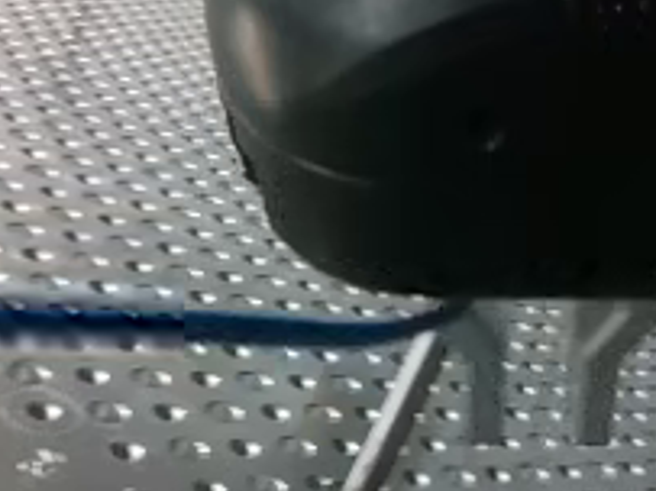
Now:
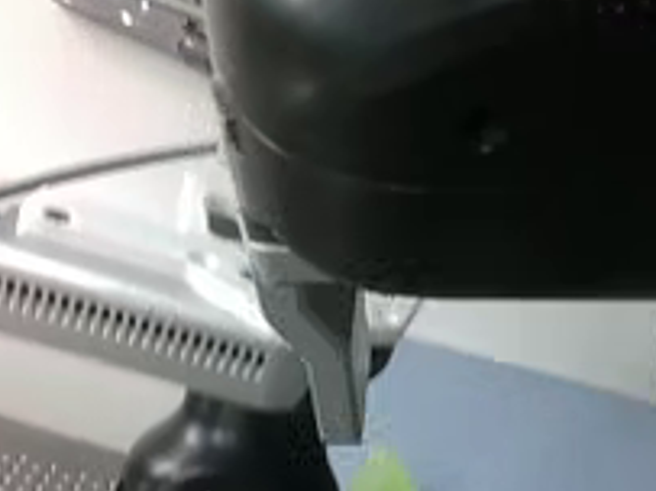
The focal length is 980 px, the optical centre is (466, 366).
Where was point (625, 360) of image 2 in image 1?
out of view
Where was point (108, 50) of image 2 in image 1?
out of view
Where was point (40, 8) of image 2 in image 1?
out of view
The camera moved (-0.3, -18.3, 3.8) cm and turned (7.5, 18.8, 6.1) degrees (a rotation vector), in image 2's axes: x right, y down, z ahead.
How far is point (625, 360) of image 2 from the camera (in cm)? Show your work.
In image 1: out of view, so can't triangulate
Estimated depth ≈ 149.3 cm
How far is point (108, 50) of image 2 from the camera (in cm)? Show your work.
In image 1: out of view, so can't triangulate
Estimated depth ≈ 121.5 cm
